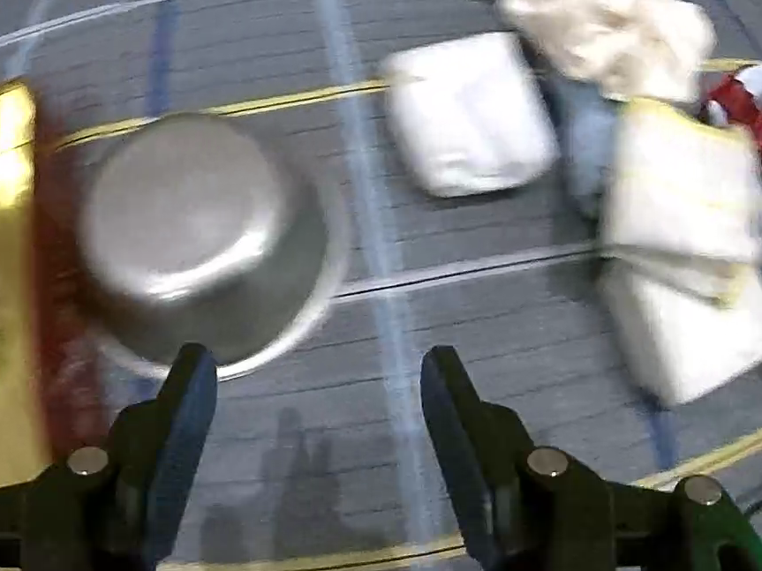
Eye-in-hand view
- With the gripper at the image centre, which of its sides is less likely to bump the white block at <695, 326>, left or right?
A: left
B: right
- A
- Tap the folded white sock at <466, 112> on its side nearest the white block at <695, 326>. Does it scoot right or left as the camera sees it?
A: right
B: left
- B
